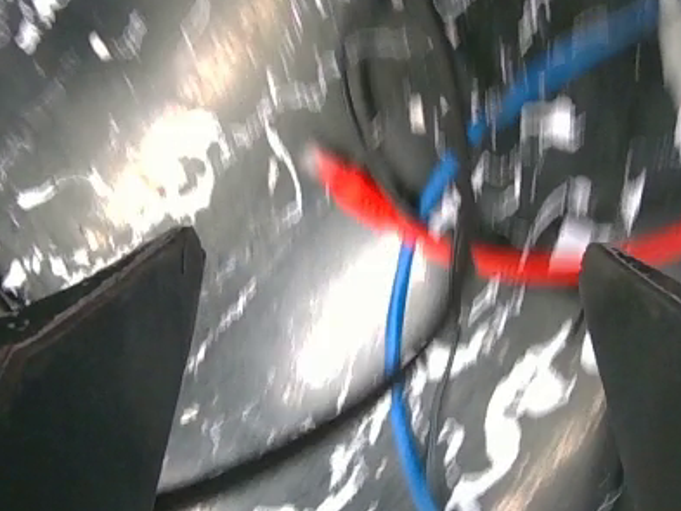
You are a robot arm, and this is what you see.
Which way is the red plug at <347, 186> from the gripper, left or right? Left.
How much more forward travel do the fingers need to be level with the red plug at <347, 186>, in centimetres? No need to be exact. 9 cm.
